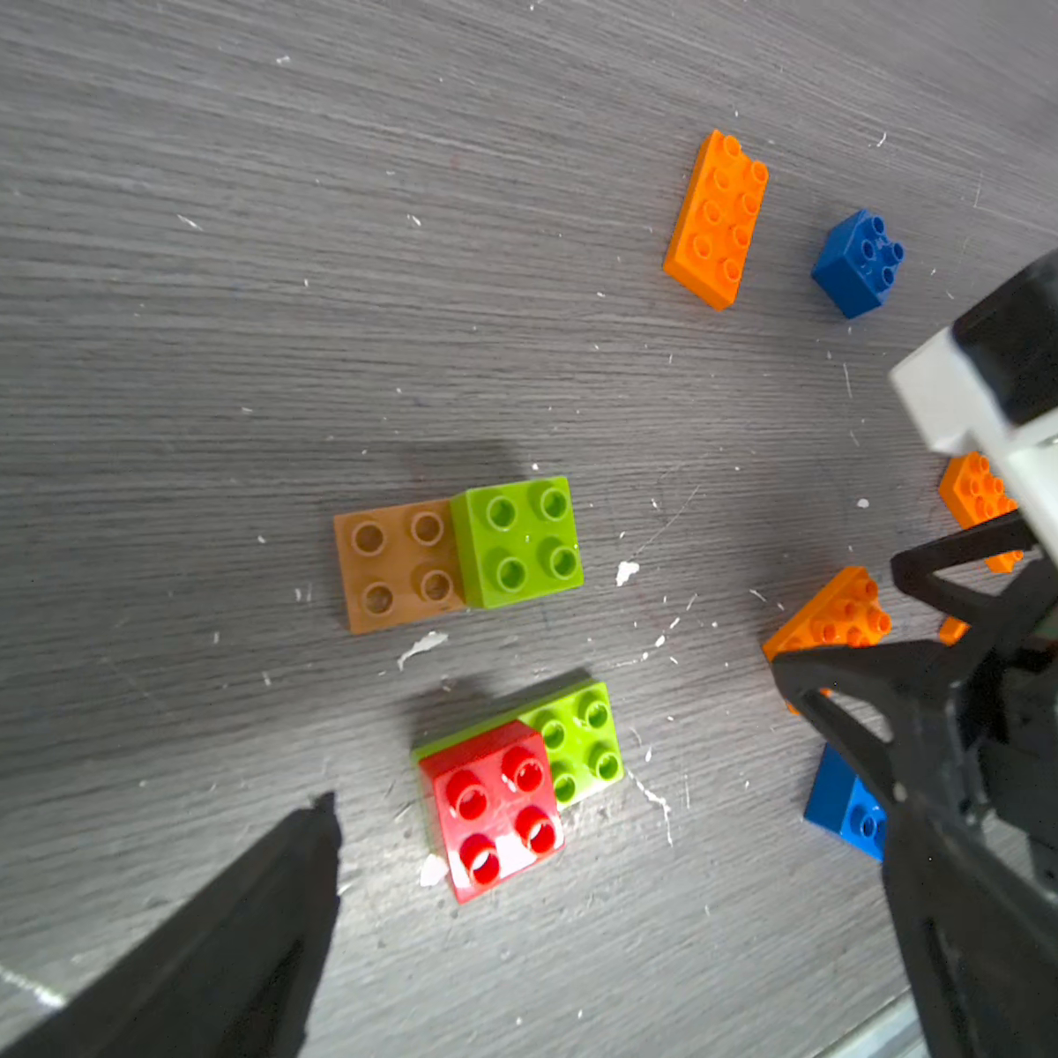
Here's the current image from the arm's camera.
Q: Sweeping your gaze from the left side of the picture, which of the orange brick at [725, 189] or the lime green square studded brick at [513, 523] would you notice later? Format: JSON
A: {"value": "the orange brick"}
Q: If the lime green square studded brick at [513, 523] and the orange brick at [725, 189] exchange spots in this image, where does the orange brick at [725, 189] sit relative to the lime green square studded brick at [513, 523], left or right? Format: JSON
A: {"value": "left"}
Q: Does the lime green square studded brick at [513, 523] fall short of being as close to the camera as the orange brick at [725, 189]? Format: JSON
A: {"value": "no"}
